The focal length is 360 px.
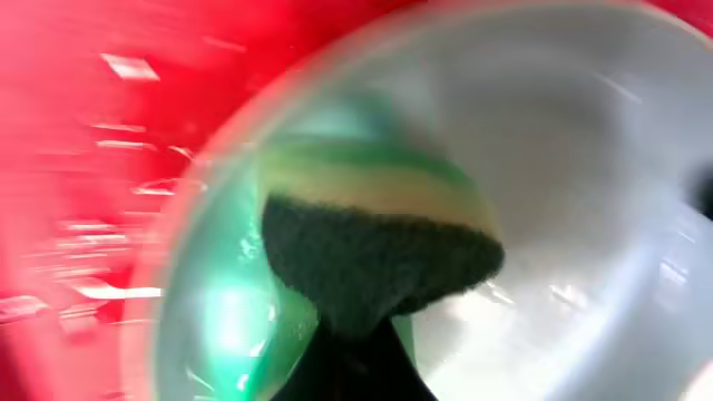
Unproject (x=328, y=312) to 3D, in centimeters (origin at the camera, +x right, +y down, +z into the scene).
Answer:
(-0.7, 2.5, 8.1)

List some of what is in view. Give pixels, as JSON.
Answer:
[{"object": "green-and-yellow sponge", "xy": [379, 251]}]

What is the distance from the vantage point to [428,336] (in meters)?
0.12

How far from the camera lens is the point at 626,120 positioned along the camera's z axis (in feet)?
0.34

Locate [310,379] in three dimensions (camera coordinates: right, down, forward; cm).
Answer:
(-0.8, 3.0, 6.1)

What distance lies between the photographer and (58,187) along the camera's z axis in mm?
81

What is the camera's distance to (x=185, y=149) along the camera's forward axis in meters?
0.08

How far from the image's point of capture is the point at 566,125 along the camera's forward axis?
0.10m

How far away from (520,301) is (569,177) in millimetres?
44

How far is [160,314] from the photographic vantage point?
3.78 inches

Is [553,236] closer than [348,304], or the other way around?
[348,304]

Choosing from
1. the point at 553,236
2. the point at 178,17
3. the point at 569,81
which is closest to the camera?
the point at 178,17

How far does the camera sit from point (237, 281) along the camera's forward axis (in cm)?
9.7

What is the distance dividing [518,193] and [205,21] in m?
0.09

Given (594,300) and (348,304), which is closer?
(348,304)

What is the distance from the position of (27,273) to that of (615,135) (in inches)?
6.32

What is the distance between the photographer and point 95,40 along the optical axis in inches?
2.84

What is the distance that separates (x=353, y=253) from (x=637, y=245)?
0.10 meters
